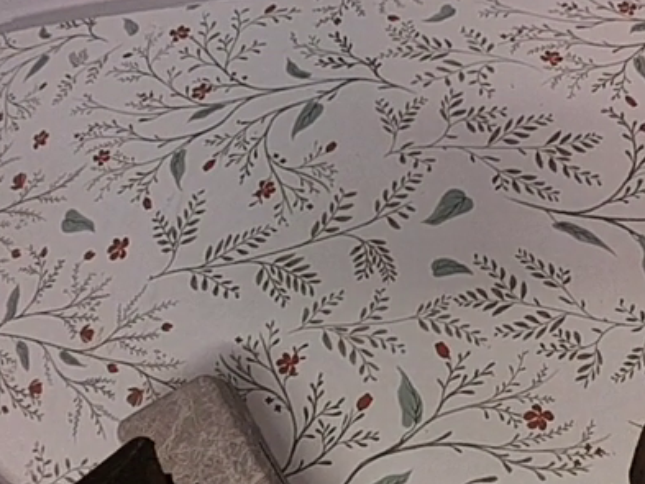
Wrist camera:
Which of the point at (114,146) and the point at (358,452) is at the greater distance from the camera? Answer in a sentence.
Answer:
Between the point at (358,452) and the point at (114,146), the one that lies farther from the camera is the point at (114,146).
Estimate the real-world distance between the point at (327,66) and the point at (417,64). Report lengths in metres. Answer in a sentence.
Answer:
Measured in 3D, the distance from the point at (327,66) to the point at (417,64) is 0.066 metres.
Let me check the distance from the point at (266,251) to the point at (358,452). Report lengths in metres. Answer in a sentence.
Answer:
From the point at (266,251) to the point at (358,452) it is 0.130 metres.
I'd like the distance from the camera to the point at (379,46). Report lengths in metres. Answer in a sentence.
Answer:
The point at (379,46) sits 0.392 metres from the camera.
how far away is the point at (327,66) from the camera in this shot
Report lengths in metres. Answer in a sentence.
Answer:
Measured from the camera, the point at (327,66) is 0.393 metres away.
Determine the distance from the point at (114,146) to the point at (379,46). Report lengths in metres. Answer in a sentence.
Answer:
Measured in 3D, the distance from the point at (114,146) to the point at (379,46) is 0.212 metres.
